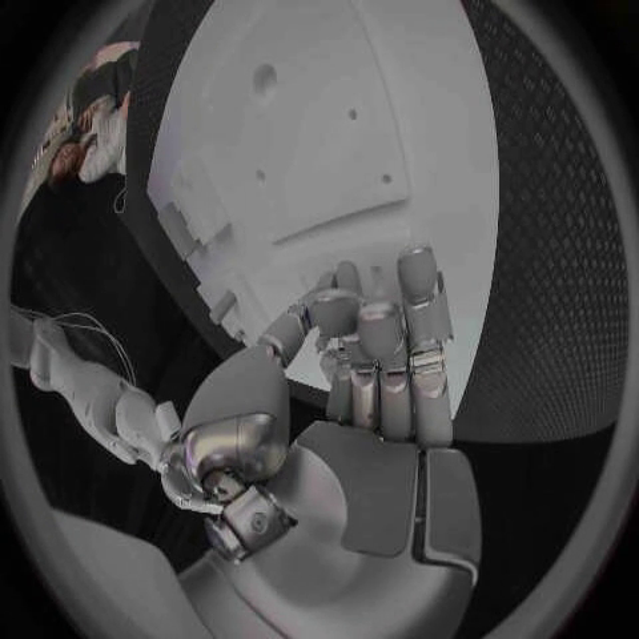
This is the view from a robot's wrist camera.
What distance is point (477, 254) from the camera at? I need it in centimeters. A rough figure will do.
Point (477, 254) sits about 8 cm away.
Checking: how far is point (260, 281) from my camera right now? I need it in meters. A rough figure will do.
That's 0.19 m.
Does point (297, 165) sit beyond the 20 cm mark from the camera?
No.
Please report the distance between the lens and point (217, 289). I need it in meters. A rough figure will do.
I'd estimate 0.23 m.
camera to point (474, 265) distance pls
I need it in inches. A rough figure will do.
About 3 in from the camera.
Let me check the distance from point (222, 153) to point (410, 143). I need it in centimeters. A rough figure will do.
I'd say 13 cm.
